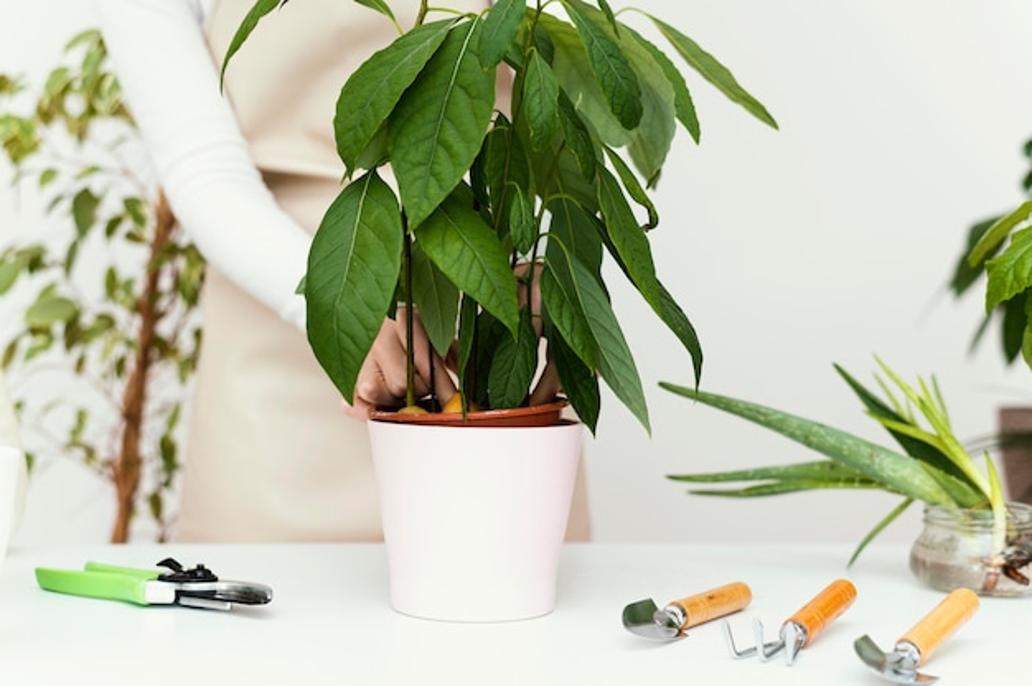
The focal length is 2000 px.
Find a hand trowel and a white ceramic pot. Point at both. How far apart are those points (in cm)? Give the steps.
Hand trowel: pixel (684, 612), depth ≈ 152.4 cm
White ceramic pot: pixel (475, 516), depth ≈ 154.5 cm
Difference across the image ≈ 17.5 cm
Depth difference = 154.5 − 152.4 = 2.1 cm
Total distance = √(difference across the image² + depth difference²) = √(17.5² + 2.1²) = 17.6 cm
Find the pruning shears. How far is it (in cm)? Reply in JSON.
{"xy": [155, 586], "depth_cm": 157.9}
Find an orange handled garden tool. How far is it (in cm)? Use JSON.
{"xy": [798, 624], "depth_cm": 148.2}
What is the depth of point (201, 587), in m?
1.569
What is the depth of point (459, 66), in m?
1.428
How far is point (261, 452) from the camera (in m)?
2.271
